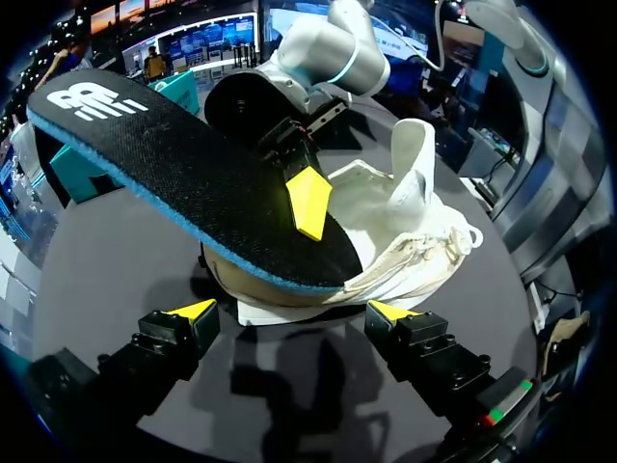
How far is point (418, 281) from where the picture was taken in inches? A rough figure will do. Looks like 6 inches.
Does point (411, 317) or point (217, 379) sit farther from the camera? Point (217, 379), I'd say.
Using depth, how far is point (411, 317) from point (257, 166) in inches? A rough figure will do. My estimate is 5 inches.
When you look at this picture and think about how far things are from the camera, which would you say is nearer, point (207, 215) or point (257, 166)? The closer one is point (207, 215).
I'm trying to figure out if point (441, 261) or point (309, 72) is closer to the camera. Which? Point (441, 261).
Measure point (309, 72) to point (441, 261), straight line. Answer in inches. A rough figure will do. They're about 12 inches apart.
Point (207, 215) is how far from point (217, 379) in inches? A rough figure will do. approx 7 inches
